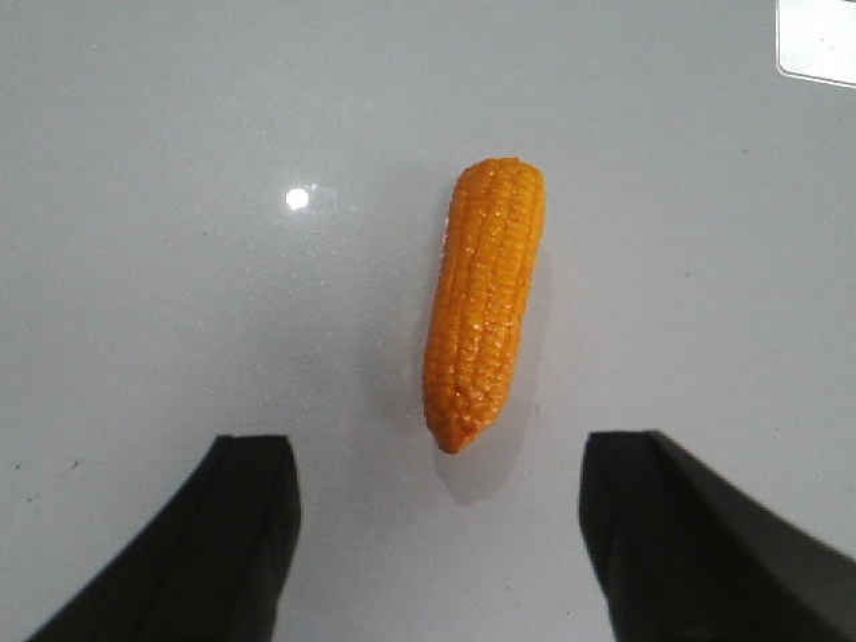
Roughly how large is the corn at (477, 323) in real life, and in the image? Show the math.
Actual size ≈ 13.2 cm
Edge pixels: (456, 451), (506, 158)
Size in the image = √((506 - 456)² + (451 - 158)²) = 297 px
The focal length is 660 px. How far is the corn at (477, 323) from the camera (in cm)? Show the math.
Distance = focal length × actual size / size in the image = 660 × 13.2 / 297 = 29.3 cm
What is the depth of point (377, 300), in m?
0.319
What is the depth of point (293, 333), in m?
0.310
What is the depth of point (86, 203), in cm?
33.2
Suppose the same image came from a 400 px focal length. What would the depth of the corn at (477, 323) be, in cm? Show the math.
Distance = focal length × actual size / size in the image = 400 × 13.2 / 297 = 17.8 cm
